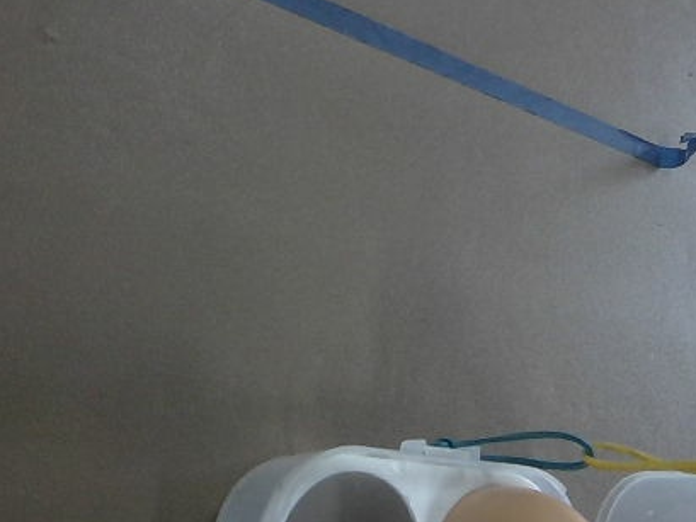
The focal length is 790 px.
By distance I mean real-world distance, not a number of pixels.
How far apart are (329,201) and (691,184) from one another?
201 mm

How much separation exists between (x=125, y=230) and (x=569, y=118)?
19.2cm

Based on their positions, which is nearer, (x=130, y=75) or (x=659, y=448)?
(x=130, y=75)

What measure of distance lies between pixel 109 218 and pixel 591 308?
18.6cm

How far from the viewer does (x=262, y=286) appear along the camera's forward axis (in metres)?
0.233

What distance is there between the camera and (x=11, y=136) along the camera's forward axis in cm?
20.5

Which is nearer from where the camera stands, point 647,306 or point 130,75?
point 130,75

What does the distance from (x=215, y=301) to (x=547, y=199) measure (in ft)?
0.476

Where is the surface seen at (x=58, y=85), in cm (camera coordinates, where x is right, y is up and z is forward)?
(-7.6, 4.6, 21.5)

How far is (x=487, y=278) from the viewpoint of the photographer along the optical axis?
0.281 metres

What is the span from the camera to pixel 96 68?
22.1 centimetres

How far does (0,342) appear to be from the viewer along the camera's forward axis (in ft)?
0.638

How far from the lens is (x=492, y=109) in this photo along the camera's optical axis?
0.984ft

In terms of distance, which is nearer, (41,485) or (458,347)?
(41,485)

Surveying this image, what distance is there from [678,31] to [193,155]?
271 mm

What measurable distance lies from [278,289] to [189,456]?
0.053m

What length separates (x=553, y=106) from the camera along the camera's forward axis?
31.9cm

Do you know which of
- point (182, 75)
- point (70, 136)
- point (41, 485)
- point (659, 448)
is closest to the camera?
point (41, 485)

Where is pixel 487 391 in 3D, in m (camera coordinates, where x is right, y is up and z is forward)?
(0.048, -0.045, 0.269)

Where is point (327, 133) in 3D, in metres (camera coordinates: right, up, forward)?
(-0.006, 0.041, 0.257)

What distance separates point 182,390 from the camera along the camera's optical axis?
0.705ft

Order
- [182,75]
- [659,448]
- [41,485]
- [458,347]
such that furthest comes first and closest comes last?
[659,448]
[458,347]
[182,75]
[41,485]

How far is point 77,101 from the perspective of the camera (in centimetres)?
21.6
